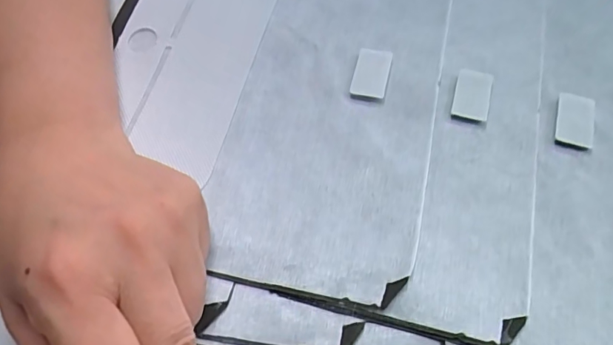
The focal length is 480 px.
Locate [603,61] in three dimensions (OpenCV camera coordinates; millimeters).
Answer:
(171, -64, 275)

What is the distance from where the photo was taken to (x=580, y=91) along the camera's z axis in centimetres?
26.3

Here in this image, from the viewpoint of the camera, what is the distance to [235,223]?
22.6 cm

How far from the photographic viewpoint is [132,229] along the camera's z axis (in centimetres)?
16.4

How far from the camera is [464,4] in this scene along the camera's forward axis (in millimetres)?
308

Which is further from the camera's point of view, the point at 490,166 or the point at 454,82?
the point at 454,82

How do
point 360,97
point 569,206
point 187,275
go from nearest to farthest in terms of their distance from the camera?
point 187,275 → point 569,206 → point 360,97

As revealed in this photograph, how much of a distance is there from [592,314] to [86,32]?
0.882ft

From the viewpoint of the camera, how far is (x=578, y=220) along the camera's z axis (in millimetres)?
225

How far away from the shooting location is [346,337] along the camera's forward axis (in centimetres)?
20.1

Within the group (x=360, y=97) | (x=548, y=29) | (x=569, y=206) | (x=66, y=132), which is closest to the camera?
(x=66, y=132)

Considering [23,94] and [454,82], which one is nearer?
[23,94]

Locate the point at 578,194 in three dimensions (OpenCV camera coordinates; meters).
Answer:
(0.132, 0.011, 0.232)

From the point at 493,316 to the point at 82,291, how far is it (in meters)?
0.158

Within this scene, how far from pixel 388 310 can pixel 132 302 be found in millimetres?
103

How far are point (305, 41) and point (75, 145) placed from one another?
0.147 metres

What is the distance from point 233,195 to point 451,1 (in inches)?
7.55

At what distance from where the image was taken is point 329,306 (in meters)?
0.206

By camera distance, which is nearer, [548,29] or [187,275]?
[187,275]

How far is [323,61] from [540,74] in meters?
0.124

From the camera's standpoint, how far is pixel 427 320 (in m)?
0.200

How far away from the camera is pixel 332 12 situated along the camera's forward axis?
0.978 ft

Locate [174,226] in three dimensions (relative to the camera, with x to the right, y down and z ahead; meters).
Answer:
(-0.049, 0.020, 0.178)
